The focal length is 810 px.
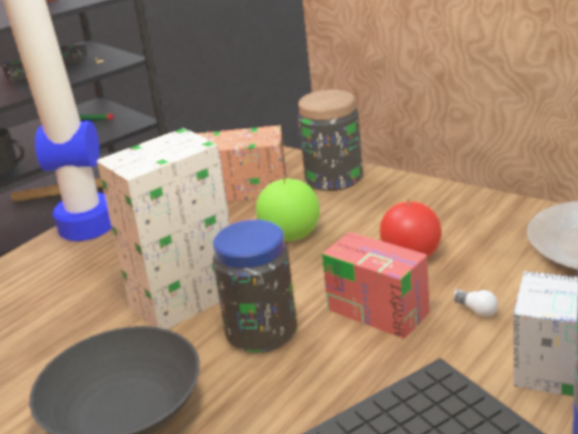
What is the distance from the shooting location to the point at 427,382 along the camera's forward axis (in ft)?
2.293

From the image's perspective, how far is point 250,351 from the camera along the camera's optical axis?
780mm

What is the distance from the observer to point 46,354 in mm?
818

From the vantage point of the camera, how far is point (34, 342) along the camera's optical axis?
0.839 m

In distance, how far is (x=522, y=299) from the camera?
68.6cm

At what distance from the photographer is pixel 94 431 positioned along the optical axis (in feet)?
2.324

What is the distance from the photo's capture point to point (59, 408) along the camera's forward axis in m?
0.723

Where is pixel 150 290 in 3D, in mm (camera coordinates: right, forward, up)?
(-137, 804, -71)

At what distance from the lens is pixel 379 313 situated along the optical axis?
78.5 centimetres

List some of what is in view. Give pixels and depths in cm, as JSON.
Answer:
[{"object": "bowl", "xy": [115, 386], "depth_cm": 75.7}, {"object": "bulb", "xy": [477, 302], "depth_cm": 78.5}, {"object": "box", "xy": [376, 284], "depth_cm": 77.0}]
